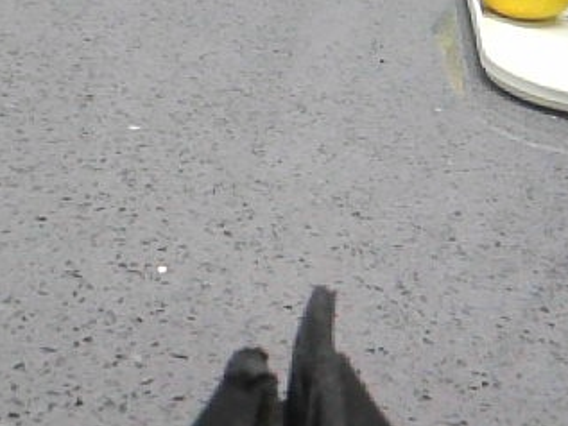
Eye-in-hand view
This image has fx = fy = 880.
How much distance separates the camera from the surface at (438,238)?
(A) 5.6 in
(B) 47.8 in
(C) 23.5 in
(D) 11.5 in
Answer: D
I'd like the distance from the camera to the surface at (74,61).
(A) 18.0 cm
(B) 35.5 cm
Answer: B
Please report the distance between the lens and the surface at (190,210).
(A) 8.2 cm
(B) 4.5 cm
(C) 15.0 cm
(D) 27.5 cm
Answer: D
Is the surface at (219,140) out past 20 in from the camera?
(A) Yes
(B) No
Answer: B
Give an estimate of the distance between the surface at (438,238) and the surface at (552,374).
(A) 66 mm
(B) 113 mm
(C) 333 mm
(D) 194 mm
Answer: A
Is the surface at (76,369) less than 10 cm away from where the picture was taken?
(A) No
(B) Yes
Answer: A
